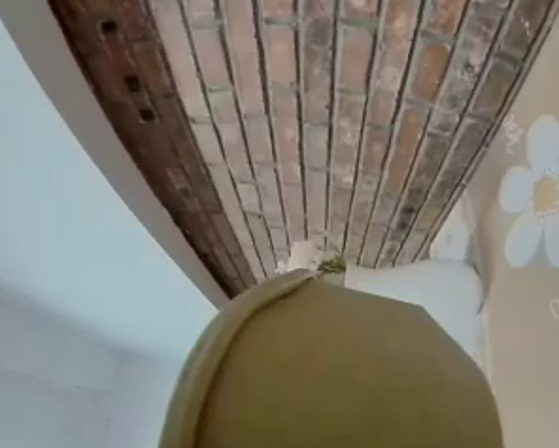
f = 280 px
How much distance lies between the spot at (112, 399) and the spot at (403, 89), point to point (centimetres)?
Around 348.6 cm, point to point.
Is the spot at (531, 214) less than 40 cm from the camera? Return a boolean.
True
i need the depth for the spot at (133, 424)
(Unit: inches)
93.6 in.
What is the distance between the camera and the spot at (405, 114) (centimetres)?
About 50.8 cm.
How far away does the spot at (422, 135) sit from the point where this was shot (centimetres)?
It's 52.9 cm away.
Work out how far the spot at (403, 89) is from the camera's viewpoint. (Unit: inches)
Maybe 18.6 in.
